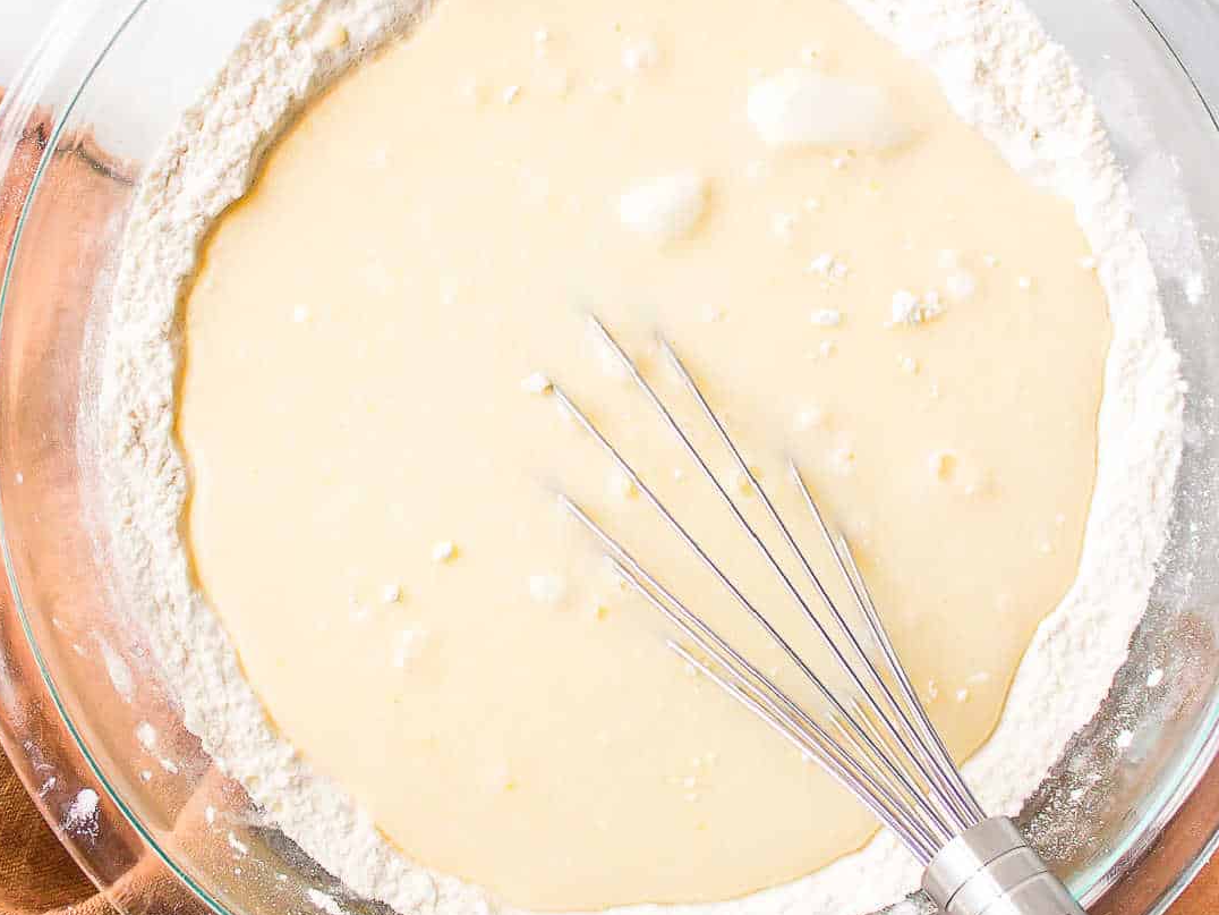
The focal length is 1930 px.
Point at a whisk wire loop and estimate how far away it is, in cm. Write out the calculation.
Location: (868, 670)
Edges: (590, 320), (949, 838)
Apparent size = √((949 - 590)² + (838 - 320)²) = 630 px
Physical size ≈ 12.3 cm
Depth = focal length · physical size / apparent size = 1930 · 12.3 / 630 = 37.7 cm
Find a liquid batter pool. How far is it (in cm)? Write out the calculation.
Location: (462, 435)
Edges: (356, 795), (878, 36)
Apparent size = √((878 - 356)² + (795 - 36)²) = 921 px
Physical size ≈ 18.9 cm
Depth = focal length · physical size / apparent size = 1930 · 18.9 / 921 = 39.6 cm
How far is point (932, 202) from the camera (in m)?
0.402
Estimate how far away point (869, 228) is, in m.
0.399
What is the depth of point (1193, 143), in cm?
39.8
